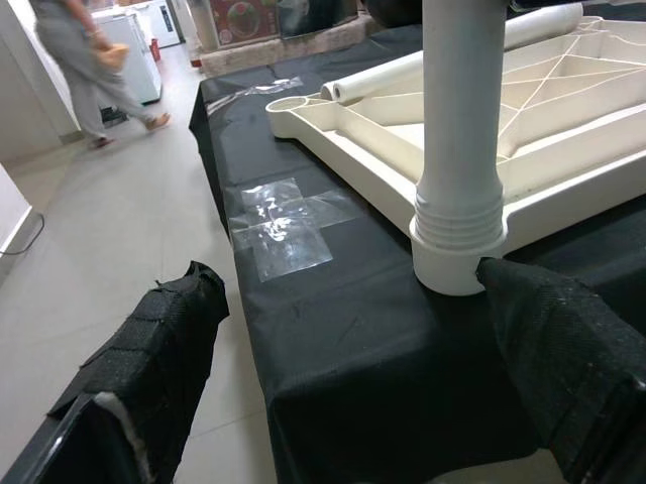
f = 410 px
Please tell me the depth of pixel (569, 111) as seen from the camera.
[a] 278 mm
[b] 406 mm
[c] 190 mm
[b] 406 mm
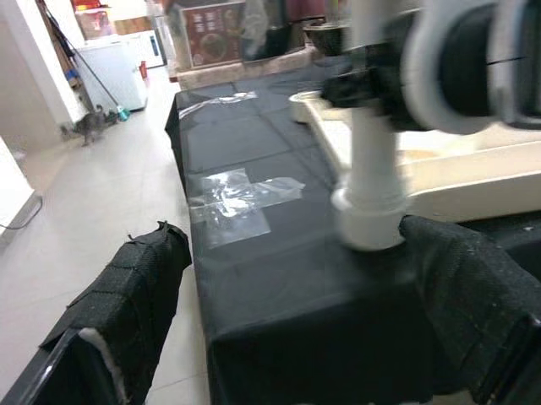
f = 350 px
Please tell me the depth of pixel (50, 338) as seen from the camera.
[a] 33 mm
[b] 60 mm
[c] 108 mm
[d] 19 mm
[b] 60 mm
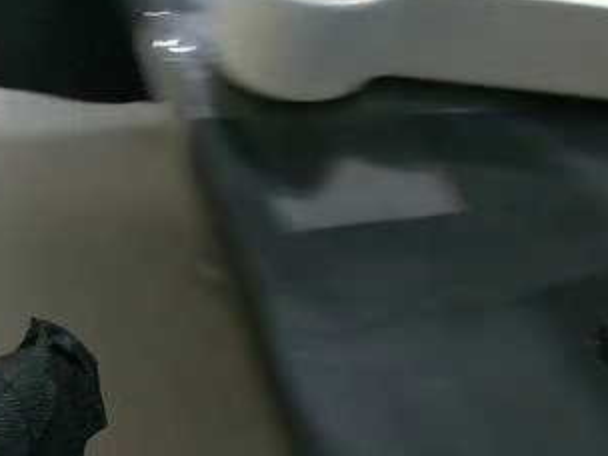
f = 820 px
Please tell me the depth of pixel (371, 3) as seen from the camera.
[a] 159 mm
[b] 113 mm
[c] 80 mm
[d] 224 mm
[d] 224 mm
